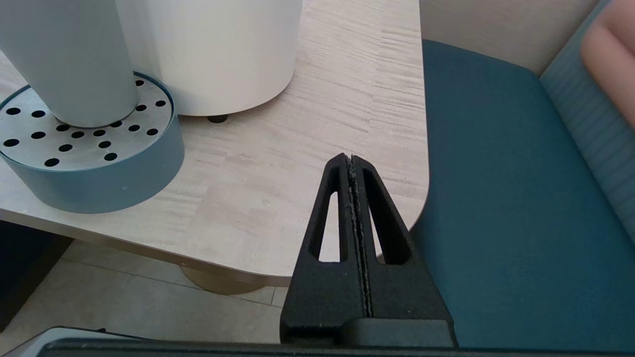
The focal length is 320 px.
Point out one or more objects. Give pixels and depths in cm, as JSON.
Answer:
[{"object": "cup", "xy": [70, 64], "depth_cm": 19.0}]

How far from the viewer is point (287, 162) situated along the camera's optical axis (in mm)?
289

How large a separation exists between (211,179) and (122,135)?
2.84 inches

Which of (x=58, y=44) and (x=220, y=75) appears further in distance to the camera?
(x=220, y=75)

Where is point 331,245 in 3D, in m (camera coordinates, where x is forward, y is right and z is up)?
(0.244, 0.009, -0.050)

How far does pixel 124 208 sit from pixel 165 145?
5.8cm

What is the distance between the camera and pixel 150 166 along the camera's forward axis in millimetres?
228

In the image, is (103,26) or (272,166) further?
(272,166)

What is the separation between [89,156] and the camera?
207mm

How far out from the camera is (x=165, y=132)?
0.230 meters

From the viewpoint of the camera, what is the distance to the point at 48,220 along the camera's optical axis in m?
0.223

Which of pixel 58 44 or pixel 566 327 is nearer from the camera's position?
pixel 58 44

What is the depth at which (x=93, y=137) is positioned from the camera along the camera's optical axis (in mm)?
220

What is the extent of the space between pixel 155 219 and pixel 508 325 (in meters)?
0.570

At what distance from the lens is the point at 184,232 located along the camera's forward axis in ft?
0.759

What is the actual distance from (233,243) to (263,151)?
9.6 cm

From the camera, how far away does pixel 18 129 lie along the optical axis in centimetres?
21.6

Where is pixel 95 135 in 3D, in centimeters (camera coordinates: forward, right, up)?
(22.1, -15.7, 3.1)
